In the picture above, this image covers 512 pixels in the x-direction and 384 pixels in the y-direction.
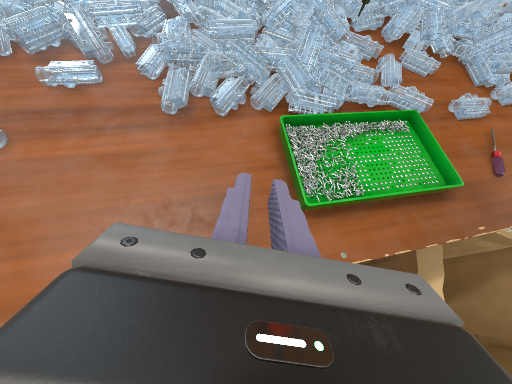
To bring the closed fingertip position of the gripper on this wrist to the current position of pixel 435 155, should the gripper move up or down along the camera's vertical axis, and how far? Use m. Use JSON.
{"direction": "up", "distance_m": 0.058}

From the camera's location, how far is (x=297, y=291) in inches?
2.41

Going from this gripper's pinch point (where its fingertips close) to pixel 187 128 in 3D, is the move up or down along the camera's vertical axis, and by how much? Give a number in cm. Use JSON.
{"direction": "up", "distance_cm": 9.8}

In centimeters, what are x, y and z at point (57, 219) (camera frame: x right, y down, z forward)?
(-23.8, 3.3, 26.2)

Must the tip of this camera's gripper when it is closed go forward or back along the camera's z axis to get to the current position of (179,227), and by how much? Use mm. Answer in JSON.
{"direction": "forward", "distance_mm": 90}

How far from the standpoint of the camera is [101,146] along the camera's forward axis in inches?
12.25

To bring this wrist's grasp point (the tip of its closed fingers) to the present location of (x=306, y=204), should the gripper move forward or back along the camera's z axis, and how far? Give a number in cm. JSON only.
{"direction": "forward", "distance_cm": 9.5}

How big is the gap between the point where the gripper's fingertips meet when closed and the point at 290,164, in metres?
0.15

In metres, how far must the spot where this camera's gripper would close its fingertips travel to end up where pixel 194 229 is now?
0.13

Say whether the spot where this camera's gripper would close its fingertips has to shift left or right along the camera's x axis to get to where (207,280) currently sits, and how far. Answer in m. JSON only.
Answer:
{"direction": "left", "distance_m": 0.016}

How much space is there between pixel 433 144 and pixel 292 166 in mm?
252

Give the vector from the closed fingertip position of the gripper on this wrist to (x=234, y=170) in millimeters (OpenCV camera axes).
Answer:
(-35, -30, 137)

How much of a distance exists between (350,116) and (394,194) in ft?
0.49

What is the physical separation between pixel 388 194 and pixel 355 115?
0.15 metres

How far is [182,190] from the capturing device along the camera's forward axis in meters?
0.30

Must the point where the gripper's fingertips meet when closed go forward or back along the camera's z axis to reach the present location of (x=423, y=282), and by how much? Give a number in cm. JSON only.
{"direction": "back", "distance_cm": 10.9}

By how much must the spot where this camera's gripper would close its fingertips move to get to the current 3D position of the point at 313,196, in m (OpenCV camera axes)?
(0.078, 0.009, 0.122)

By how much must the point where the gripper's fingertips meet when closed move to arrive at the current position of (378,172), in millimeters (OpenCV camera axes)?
(189, -28, 156)

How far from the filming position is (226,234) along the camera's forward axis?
3.79 inches

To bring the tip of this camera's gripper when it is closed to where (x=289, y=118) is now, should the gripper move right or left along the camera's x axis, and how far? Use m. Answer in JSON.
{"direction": "right", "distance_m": 0.050}
